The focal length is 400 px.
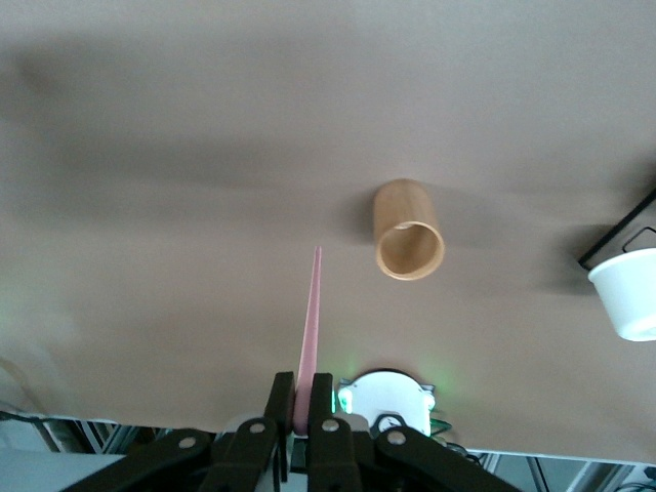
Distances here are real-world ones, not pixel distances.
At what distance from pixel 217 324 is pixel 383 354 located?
0.317 meters

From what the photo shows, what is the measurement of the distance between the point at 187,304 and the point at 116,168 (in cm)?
26.7

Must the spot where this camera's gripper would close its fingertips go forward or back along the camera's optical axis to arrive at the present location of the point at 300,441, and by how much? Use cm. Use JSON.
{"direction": "forward", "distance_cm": 4.3}

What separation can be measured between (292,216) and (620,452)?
87.4 centimetres

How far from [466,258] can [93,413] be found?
0.930m

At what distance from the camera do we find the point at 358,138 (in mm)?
529

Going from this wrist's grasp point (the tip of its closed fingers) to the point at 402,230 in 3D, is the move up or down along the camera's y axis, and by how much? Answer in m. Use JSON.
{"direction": "up", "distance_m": 0.084}

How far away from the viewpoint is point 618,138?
1.636 feet

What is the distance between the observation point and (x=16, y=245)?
0.679 m

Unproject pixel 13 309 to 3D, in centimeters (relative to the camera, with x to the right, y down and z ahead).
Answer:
(-62.0, 12.0, 76.8)

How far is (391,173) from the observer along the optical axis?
1.809ft

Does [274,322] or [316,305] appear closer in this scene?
[316,305]

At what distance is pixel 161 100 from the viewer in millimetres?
522

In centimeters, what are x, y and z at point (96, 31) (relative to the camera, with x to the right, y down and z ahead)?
(-28.6, -26.5, 48.1)

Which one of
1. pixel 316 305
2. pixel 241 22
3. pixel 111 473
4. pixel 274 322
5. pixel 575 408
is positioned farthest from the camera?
pixel 575 408

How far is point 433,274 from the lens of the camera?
63.9 cm

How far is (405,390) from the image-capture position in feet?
2.392

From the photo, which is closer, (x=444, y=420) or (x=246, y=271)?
(x=246, y=271)

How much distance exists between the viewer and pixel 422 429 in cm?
68.9

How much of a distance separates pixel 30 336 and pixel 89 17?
0.657 m

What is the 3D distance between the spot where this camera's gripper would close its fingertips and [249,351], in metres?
0.645

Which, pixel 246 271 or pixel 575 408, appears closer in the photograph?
pixel 246 271

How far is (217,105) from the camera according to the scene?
0.520m

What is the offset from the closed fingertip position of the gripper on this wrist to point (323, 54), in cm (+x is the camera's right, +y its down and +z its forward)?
(0.2, -29.2, 31.3)

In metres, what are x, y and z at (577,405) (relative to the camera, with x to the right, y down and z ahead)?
(0.489, 0.313, 0.778)

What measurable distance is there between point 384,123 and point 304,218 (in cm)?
18.3

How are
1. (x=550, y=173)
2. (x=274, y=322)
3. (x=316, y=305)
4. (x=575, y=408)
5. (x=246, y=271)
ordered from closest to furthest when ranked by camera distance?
(x=316, y=305), (x=550, y=173), (x=246, y=271), (x=274, y=322), (x=575, y=408)
